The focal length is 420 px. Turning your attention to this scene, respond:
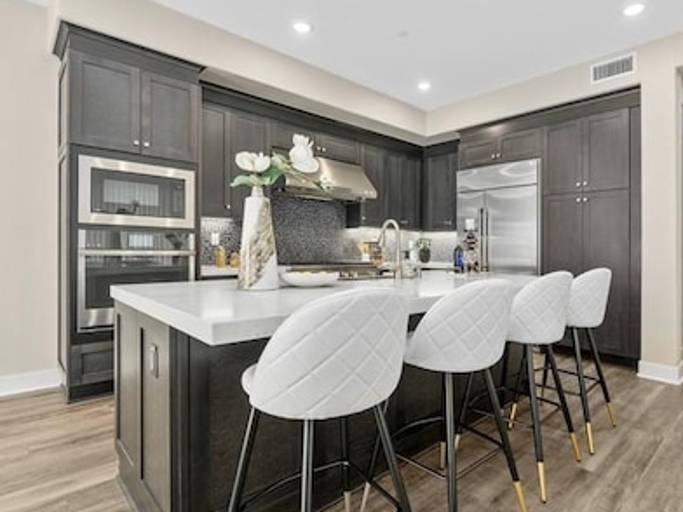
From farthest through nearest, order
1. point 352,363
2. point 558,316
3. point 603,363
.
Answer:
1. point 603,363
2. point 558,316
3. point 352,363

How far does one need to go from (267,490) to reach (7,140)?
11.3ft

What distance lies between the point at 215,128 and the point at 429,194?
3.04 m

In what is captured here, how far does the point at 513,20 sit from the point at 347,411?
337 cm

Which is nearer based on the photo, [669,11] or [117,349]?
[117,349]

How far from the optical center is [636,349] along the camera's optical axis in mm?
3510

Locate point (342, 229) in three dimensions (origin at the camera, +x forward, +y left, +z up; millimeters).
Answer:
(5289, -57, 343)

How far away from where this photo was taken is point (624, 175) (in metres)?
3.57

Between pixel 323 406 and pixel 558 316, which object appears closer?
pixel 323 406

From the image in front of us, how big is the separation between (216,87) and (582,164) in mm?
3595

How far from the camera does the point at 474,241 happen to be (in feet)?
16.1

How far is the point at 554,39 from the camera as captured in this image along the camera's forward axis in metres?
3.43

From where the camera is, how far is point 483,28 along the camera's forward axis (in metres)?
3.35

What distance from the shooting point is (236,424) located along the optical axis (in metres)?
1.53

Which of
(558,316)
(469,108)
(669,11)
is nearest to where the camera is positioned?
(558,316)

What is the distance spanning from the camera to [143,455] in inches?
67.5

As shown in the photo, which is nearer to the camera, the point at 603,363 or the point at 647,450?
the point at 647,450

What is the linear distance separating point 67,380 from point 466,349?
9.72ft

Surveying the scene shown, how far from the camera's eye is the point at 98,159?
321cm

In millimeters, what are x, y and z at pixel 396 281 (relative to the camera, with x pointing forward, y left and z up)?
(2456, -346, -149)

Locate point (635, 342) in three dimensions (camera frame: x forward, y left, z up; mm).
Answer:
(3519, -2703, -790)

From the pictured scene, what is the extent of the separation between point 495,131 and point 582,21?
1.63 m

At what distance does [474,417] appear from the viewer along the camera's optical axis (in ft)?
8.53
